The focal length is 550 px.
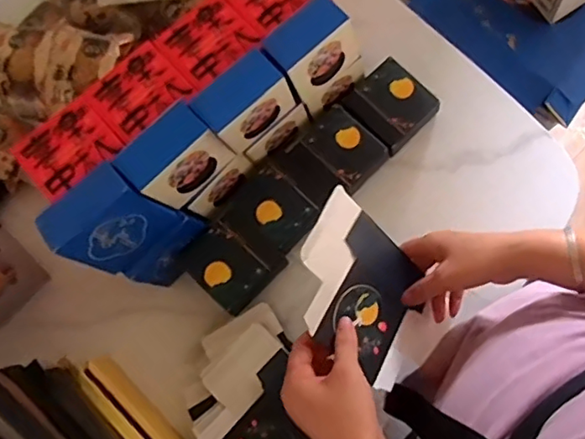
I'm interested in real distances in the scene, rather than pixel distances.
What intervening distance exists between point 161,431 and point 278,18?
0.453 metres

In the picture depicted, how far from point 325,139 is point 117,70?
0.748ft

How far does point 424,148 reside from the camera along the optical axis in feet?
2.213

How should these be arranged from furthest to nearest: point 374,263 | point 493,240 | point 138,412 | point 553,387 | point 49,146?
point 138,412 > point 49,146 > point 374,263 > point 493,240 > point 553,387

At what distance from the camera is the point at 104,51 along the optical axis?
0.704 meters

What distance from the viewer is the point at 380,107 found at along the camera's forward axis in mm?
649

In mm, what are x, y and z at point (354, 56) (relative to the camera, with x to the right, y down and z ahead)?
(72, -183, 606)

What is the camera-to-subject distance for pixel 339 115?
2.164ft

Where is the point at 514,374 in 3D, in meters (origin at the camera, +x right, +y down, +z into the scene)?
(0.174, 0.121, 0.420)

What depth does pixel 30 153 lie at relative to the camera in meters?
0.593

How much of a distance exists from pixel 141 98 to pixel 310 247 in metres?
0.235

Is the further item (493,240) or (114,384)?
(114,384)

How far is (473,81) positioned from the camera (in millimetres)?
676

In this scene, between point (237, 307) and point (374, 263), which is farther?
point (237, 307)

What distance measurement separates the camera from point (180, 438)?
67.2 cm

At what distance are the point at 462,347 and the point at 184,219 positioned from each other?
31.6cm

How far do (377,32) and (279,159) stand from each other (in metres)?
0.220

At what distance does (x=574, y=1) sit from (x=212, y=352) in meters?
0.803

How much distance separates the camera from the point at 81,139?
588 mm

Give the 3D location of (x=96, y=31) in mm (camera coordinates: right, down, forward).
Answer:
(-231, -233, 721)

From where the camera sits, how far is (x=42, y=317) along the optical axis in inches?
28.42

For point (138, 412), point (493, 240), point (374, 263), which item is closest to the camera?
point (493, 240)

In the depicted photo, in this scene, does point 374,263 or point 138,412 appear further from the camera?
point 138,412
